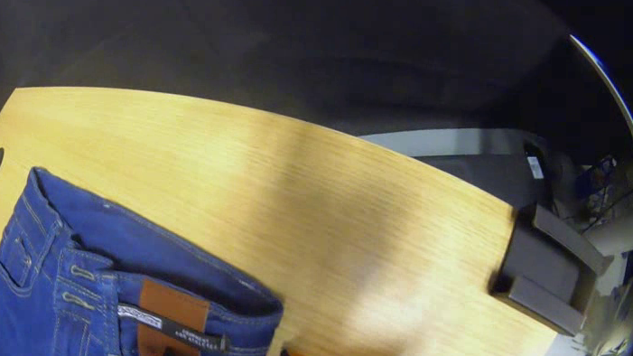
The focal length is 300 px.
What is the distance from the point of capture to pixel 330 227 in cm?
15.2

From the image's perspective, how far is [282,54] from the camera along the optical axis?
665mm

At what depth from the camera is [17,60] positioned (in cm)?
26.5

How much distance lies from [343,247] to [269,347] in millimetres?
74

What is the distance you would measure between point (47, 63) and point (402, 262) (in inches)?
24.92

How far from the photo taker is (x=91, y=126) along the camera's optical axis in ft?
0.680

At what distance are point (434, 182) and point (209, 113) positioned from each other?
154 mm

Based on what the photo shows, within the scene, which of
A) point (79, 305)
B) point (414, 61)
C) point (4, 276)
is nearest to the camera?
point (79, 305)

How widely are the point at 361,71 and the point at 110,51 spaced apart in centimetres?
63.3

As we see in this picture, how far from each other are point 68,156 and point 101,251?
13.2cm

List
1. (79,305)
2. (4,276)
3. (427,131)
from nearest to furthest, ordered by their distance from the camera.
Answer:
(79,305), (4,276), (427,131)

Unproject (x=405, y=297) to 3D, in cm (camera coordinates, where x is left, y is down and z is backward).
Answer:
(-5.1, 6.5, -13.4)

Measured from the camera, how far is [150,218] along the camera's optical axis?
0.535 ft

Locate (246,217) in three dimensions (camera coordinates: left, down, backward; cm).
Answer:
(3.9, 2.5, -15.8)

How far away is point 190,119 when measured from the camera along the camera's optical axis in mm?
191

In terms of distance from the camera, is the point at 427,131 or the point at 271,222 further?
the point at 427,131

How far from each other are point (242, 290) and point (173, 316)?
0.133 feet

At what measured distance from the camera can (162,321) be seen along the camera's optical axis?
0.354 ft

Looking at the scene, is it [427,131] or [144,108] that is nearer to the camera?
[144,108]

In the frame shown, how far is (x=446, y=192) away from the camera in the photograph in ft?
0.504

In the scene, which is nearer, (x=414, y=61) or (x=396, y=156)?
(x=396, y=156)

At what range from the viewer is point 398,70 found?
2.608ft

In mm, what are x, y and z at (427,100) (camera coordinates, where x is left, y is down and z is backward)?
(-411, -321, -948)
